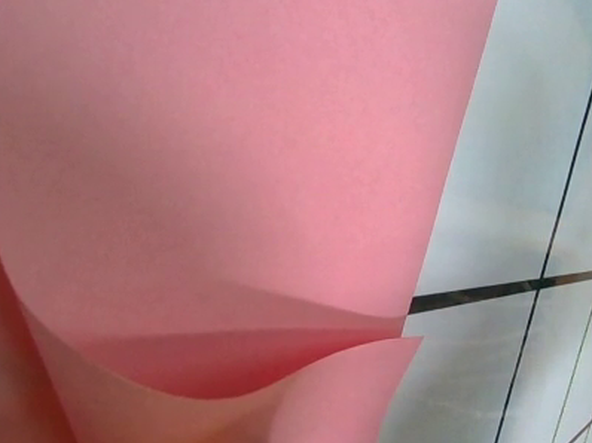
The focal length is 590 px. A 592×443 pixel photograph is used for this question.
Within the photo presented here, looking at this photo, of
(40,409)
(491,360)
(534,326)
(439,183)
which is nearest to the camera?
(40,409)

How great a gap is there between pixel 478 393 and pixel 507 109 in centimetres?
8.5

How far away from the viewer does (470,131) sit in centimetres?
12.9

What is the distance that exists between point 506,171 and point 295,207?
0.082 metres

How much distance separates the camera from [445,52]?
113 millimetres

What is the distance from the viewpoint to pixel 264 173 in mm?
81

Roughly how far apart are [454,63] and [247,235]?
5.9 centimetres

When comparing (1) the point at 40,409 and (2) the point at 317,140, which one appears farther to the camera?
(2) the point at 317,140

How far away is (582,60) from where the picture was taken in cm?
17.7

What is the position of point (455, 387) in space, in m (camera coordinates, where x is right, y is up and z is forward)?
(0.043, -0.045, 0.160)

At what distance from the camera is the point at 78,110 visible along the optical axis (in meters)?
0.057

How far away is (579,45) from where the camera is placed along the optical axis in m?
0.172

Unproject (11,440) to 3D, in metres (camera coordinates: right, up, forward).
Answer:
(-0.030, -0.023, 0.057)

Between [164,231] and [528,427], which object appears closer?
[164,231]

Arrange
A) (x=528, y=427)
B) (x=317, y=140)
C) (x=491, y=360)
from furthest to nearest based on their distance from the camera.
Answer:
1. (x=528, y=427)
2. (x=491, y=360)
3. (x=317, y=140)

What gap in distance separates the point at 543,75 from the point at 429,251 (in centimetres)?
6.3

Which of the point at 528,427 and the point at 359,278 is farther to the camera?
the point at 528,427

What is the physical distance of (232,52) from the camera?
72mm

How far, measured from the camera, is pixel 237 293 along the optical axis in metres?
0.082

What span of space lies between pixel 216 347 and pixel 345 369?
0.036 meters

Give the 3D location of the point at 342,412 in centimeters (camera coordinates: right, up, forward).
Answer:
(0.9, -3.7, 11.1)

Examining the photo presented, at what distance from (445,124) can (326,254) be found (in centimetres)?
4.1

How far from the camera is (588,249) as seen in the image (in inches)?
9.51
